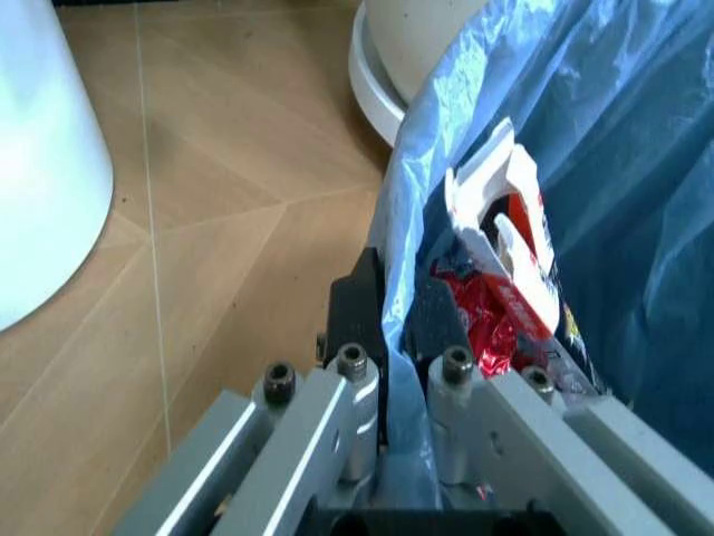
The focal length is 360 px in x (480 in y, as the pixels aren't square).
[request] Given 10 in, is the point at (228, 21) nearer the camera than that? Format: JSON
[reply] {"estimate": false}
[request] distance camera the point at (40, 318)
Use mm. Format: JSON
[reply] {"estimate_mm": 454}
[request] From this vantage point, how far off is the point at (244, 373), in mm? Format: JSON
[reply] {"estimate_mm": 463}
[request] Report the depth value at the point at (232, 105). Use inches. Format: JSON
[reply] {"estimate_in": 25.7}
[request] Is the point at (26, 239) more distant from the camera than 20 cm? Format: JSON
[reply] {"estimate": true}
